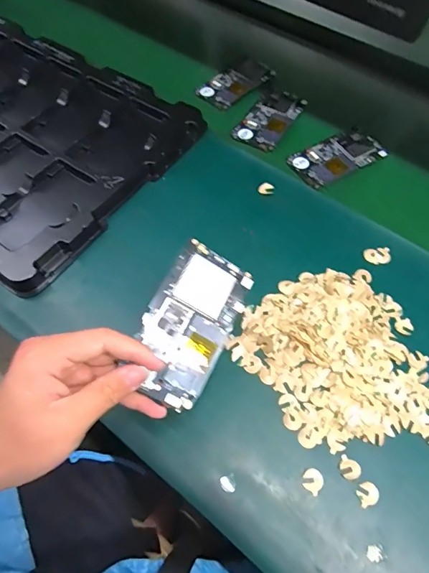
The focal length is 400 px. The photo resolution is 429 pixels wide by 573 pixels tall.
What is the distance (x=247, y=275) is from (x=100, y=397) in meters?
0.153

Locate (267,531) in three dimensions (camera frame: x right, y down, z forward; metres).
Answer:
(0.044, 0.203, 0.333)

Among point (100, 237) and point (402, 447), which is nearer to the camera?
point (402, 447)

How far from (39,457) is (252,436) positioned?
0.600 ft

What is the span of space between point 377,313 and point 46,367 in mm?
320

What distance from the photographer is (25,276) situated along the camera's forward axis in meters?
0.424

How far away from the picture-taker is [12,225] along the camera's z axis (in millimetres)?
474

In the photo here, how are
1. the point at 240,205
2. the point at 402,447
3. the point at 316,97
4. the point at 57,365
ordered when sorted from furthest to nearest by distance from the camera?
the point at 316,97
the point at 240,205
the point at 402,447
the point at 57,365

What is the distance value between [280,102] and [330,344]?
15.31 inches

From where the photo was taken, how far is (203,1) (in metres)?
0.784

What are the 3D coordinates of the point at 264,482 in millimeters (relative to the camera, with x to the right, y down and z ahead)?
(43, 170, 349)

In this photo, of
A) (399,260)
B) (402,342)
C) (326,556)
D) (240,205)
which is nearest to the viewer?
(326,556)

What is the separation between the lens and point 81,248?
1.513 feet

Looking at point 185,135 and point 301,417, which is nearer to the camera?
point 301,417

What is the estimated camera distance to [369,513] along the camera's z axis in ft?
1.097

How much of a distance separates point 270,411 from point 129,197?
0.301 metres

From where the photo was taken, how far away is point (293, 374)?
1.275 feet

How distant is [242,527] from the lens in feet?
1.101

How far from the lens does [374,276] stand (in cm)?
44.3

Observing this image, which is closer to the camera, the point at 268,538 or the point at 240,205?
the point at 268,538

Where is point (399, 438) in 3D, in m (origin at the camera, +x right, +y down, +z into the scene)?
(0.166, 0.136, 0.361)

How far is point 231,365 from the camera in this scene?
397 mm

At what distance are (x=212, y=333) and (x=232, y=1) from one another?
0.746 metres
